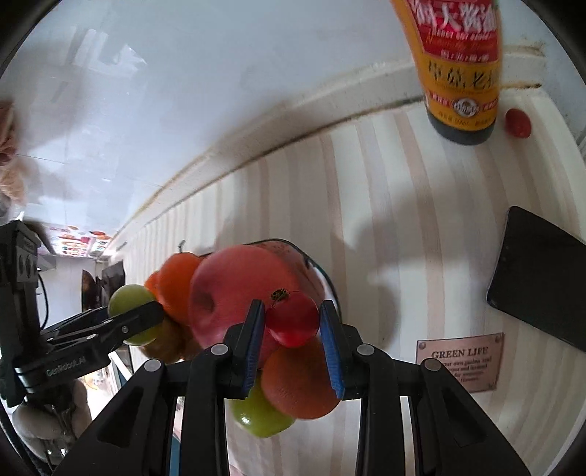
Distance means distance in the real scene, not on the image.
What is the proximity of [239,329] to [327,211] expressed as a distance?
5.39 inches

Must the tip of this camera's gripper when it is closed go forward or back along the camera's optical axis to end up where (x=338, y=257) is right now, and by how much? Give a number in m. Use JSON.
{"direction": "forward", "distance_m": 0.059}

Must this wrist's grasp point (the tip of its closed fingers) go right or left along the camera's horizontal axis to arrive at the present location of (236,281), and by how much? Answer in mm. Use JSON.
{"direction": "left", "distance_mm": 38}

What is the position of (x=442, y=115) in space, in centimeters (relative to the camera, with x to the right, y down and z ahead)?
(10.4, -9.4, 11.4)

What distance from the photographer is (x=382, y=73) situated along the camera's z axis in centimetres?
13.5

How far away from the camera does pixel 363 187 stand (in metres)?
0.181

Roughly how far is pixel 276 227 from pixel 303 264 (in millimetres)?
68

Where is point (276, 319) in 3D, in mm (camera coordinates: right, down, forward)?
(-9, 38, 118)

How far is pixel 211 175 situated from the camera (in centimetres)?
29.4

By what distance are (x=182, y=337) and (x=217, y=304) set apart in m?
0.103

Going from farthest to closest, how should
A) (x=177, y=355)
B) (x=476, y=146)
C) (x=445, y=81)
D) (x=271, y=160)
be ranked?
(x=271, y=160) > (x=177, y=355) > (x=476, y=146) > (x=445, y=81)

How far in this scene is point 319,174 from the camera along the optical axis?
0.207 m

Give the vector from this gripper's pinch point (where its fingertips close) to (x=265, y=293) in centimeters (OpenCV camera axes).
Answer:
(-1.9, -0.8, 1.6)

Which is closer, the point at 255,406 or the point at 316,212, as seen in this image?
the point at 255,406

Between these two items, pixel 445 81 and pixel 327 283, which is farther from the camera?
pixel 327 283

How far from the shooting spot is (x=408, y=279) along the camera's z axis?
15.3cm

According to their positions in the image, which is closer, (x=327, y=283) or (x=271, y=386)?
(x=271, y=386)

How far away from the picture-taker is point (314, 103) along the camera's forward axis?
6.98 inches

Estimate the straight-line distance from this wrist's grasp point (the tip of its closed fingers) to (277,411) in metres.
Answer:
0.078

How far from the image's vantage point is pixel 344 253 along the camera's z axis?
0.185 metres

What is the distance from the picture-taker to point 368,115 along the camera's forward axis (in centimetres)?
18.1

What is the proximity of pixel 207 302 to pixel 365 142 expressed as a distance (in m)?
0.185

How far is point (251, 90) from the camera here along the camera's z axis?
0.548 feet

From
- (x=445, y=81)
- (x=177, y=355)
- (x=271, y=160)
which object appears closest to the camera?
(x=445, y=81)

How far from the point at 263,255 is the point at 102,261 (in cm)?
130.6

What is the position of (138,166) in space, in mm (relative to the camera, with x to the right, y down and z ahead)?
(-220, -117, 253)

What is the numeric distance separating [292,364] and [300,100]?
0.210m
